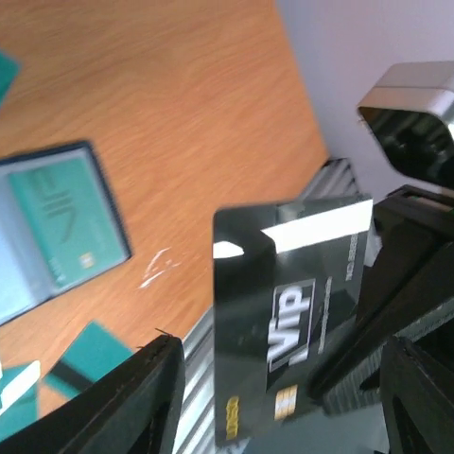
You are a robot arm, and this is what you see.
> To get the card holder seen at (x=52, y=232) more centred, should the arm rotate the camera a bit left?
[a] yes [b] no
[a] yes
> Relative to the card holder seen at (x=52, y=232), is the camera's pointing error a rightward one?
[a] no [b] yes
[b] yes
